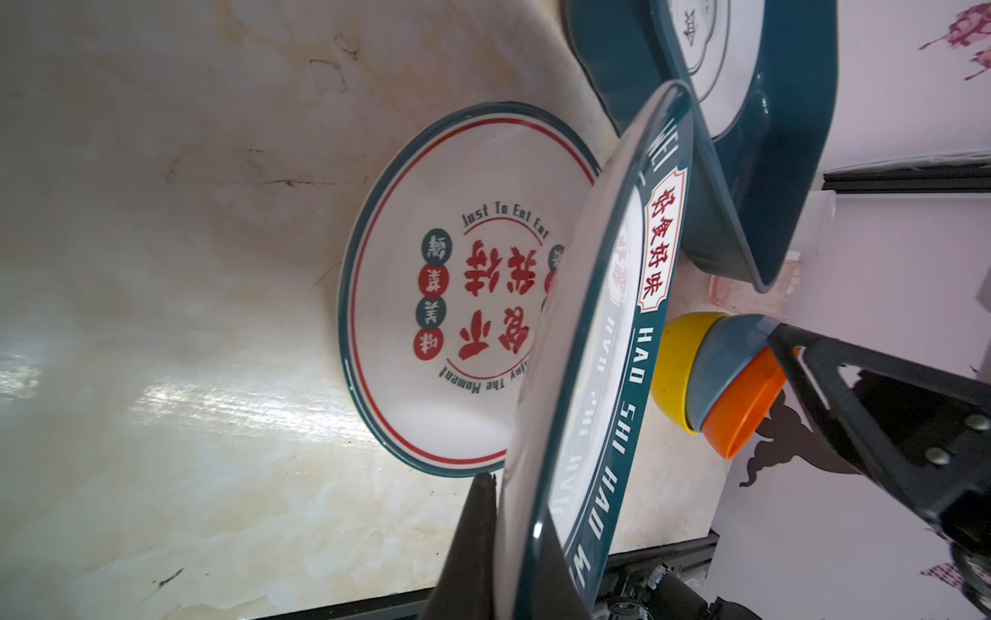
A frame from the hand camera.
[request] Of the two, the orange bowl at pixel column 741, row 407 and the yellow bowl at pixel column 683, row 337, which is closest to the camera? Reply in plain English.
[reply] In the depth comparison of the orange bowl at pixel column 741, row 407 and the yellow bowl at pixel column 683, row 337, the closer one is the orange bowl.
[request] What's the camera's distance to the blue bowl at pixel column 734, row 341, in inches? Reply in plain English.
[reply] The blue bowl at pixel column 734, row 341 lies at roughly 11.0 in from the camera.
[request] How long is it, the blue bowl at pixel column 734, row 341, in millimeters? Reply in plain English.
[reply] Physically, the blue bowl at pixel column 734, row 341 is about 91 mm in length.
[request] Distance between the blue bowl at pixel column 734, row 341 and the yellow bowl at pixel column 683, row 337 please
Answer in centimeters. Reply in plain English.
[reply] The 3D distance between the blue bowl at pixel column 734, row 341 and the yellow bowl at pixel column 683, row 337 comes to 4.1 cm.
